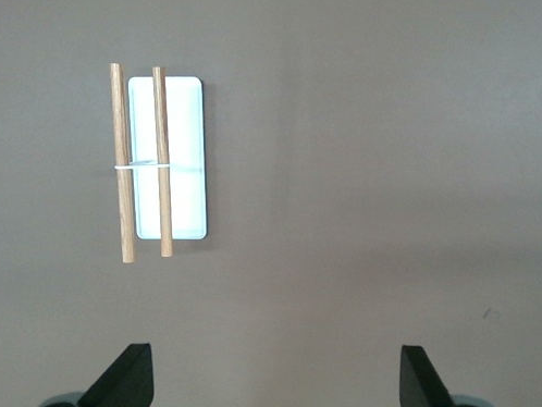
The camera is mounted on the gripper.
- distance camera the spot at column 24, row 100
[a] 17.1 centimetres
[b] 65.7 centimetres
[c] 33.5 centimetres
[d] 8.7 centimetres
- [b] 65.7 centimetres
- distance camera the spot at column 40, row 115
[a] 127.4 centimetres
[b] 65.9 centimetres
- [b] 65.9 centimetres
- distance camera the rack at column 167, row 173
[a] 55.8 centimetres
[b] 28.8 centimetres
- [a] 55.8 centimetres
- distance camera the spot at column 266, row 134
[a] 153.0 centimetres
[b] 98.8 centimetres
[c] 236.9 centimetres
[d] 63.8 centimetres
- [d] 63.8 centimetres
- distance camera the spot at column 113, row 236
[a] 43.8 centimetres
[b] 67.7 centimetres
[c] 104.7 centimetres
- [b] 67.7 centimetres
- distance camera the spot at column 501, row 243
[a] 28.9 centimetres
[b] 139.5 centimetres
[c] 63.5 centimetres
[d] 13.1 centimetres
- [c] 63.5 centimetres
